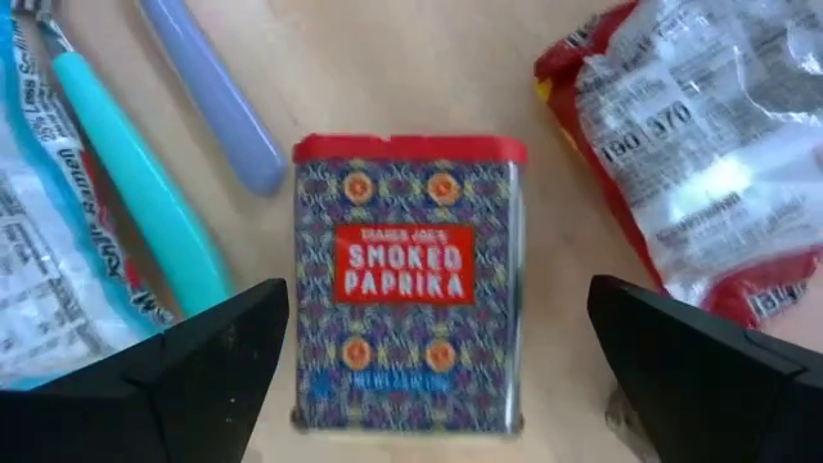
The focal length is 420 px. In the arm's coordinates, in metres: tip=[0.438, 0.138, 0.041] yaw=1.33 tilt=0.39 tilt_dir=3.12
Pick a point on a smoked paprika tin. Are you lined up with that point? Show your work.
Smoked paprika tin: pixel (409, 299)
Where the gripper would land: (449, 298)
Offset right in the image ≈ -0.010 m
Offset up in the image ≈ 0.000 m
Image right, in the arm's axes = (cos(yaw), sin(yaw)) = (cos(1.33), sin(1.33)) = (0.238, 0.971)
Image up, in the arm's axes = (-sin(yaw), cos(yaw)) = (-0.971, 0.238)
Move = offset right * image right + offset up * image up = -0.010 * (0.238, 0.971) + 0.000 * (-0.971, 0.238) = (-0.002, -0.010) m
New position = tip + move = (0.438, 0.138) + (-0.002, -0.010) = (0.436, 0.128) m
Length of the move = sqrt((-0.002)^2 + (-0.010)^2) = 0.010 m
Lined up (within 0.02 m)? 0.010 < 0.02, so yes
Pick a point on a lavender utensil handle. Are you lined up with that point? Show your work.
Lavender utensil handle: pixel (212, 90)
Where the gripper would land: (449, 298)
Offset right in the image ≈ -0.087 m
Offset up in the image ≈ 0.070 m
Image right, in the arm's axes = (cos(yaw), sin(yaw)) = (cos(1.33), sin(1.33)) = (0.238, 0.971)
Image up, in the arm's axes = (-sin(yaw), cos(yaw)) = (-0.971, 0.238)
Move = offset right * image right + offset up * image up = -0.087 * (0.238, 0.971) + 0.070 * (-0.971, 0.238) = (-0.089, -0.068) m
New position = tip + move = (0.438, 0.138) + (-0.089, -0.068) = (0.349, 0.070) m
Length of the move = sqrt((-0.089)^2 + (-0.068)^2) = 0.112 m
Lined up (within 0.02 m)? 0.112 >= 0.02, so no
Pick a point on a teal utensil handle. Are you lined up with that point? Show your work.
Teal utensil handle: pixel (130, 181)
Where the gripper would land: (449, 298)
Offset right in the image ≈ -0.113 m
Offset up in the image ≈ 0.036 m
Image right, in the arm's axes = (cos(yaw), sin(yaw)) = (cos(1.33), sin(1.33)) = (0.238, 0.971)
Image up, in the arm's axes = (-sin(yaw), cos(yaw)) = (-0.971, 0.238)
Move = offset right * image right + offset up * image up = -0.113 * (0.238, 0.971) + 0.036 * (-0.971, 0.238) = (-0.062, -0.101) m
New position = tip + move = (0.438, 0.138) + (-0.062, -0.101) = (0.376, 0.037) m
Length of the move = sqrt((-0.062)^2 + (-0.101)^2) = 0.119 m
Lined up (within 0.02 m)? 0.119 >= 0.02, so no
